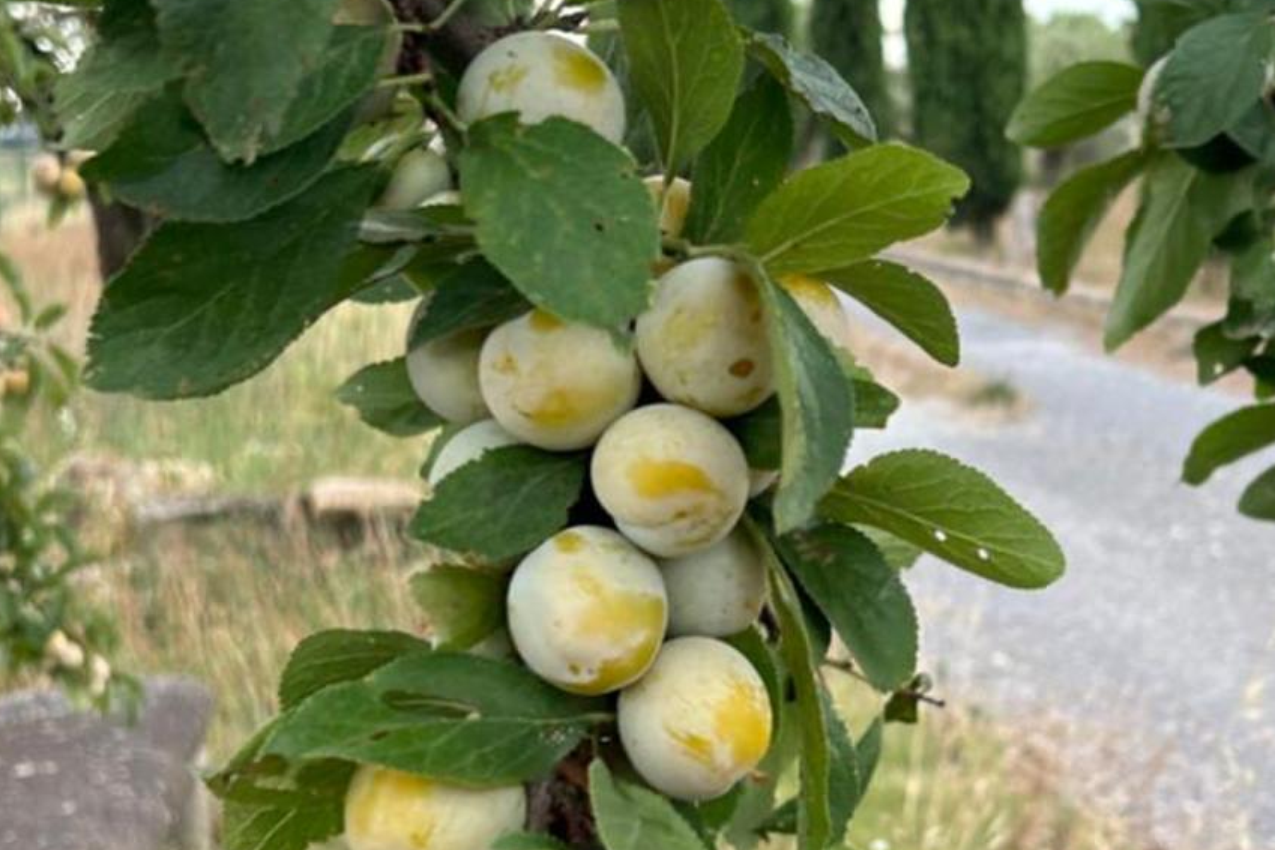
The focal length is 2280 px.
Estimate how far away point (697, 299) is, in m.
0.416
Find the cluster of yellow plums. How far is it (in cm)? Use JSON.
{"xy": [632, 530], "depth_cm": 42.1}
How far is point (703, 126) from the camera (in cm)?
42.6
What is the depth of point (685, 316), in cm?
41.7
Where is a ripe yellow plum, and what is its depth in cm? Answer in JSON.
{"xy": [425, 828], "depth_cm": 41.3}
